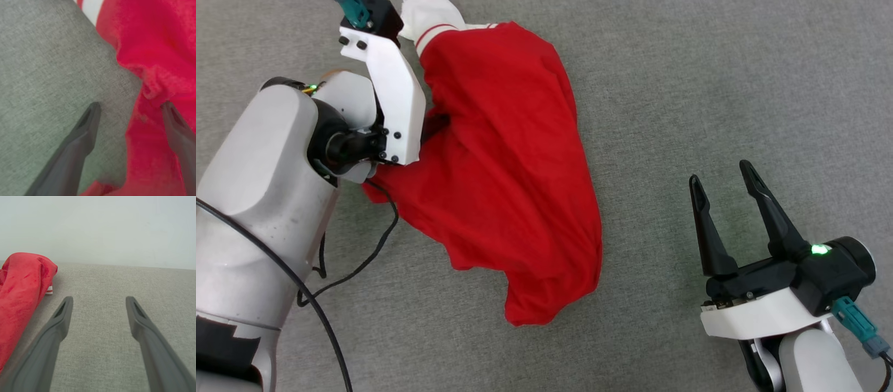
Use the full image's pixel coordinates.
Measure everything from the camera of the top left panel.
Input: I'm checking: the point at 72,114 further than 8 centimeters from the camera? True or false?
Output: true
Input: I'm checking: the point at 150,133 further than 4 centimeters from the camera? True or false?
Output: true
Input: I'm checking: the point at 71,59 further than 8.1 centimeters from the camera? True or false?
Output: true
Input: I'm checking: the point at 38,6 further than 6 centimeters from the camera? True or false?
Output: true
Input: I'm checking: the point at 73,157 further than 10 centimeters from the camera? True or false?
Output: false
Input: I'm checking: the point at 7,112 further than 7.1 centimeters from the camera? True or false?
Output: true
